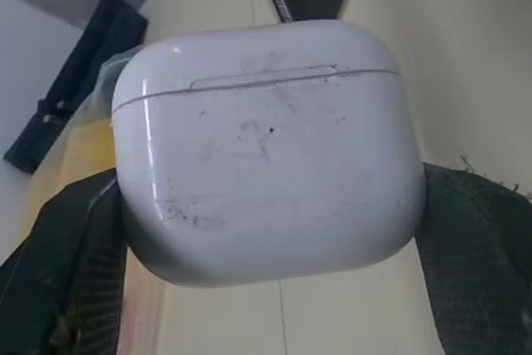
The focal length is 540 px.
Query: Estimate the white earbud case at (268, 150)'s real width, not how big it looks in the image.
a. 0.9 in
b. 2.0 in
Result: b.
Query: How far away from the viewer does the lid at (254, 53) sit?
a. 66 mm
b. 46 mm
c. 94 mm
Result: c.
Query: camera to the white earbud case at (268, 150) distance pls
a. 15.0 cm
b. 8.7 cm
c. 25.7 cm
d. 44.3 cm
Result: b.
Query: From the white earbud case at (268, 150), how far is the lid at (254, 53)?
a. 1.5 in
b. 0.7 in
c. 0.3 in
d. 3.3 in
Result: b.
